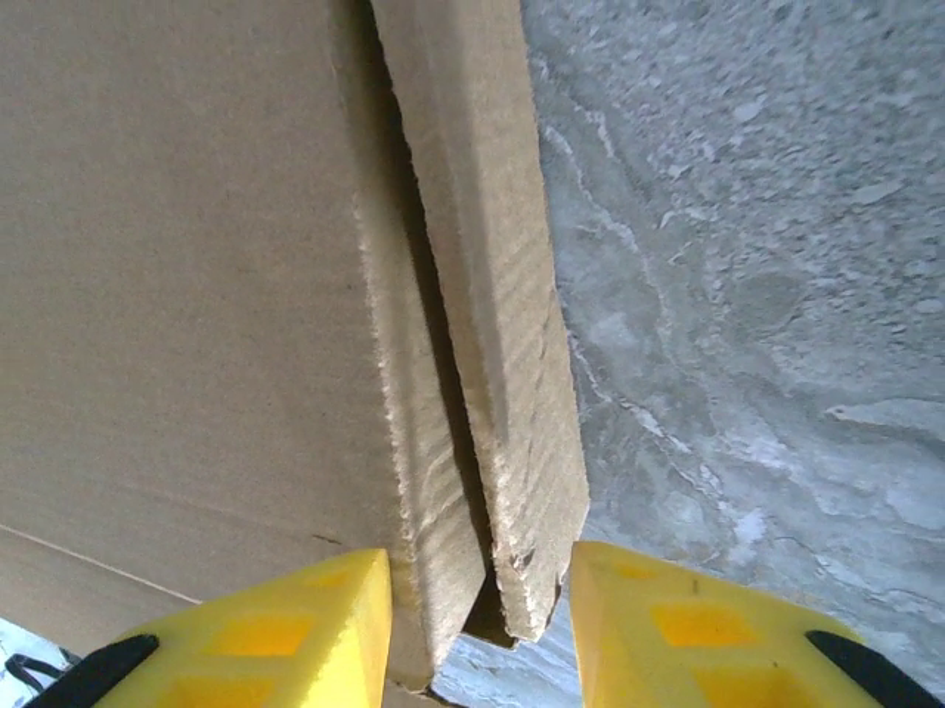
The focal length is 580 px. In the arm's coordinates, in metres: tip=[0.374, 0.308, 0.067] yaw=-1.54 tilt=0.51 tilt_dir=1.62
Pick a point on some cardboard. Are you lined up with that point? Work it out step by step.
Cardboard: at (526, 362)
Where the gripper would land: (584, 424)
Error right in the image ≈ -0.003 m
Error up in the image ≈ 0.026 m
Image right, in the arm's axes = (cos(yaw), sin(yaw)) = (cos(-1.54), sin(-1.54)) = (0.031, -1.000)
Image up, in the arm's axes = (-sin(yaw), cos(yaw)) = (1.000, 0.031)
Move = error right × image right + error up × image up = -0.003 × (0.031, -1.000) + 0.026 × (1.000, 0.031) = (0.026, 0.004) m
Goal = tip + move = (0.374, 0.308) + (0.026, 0.004) = (0.400, 0.312) m
Distance to move = √(0.026² + 0.004²) = 0.026 m
Lined up (within 0.02 m)? 0.026 ≥ 0.02, so no
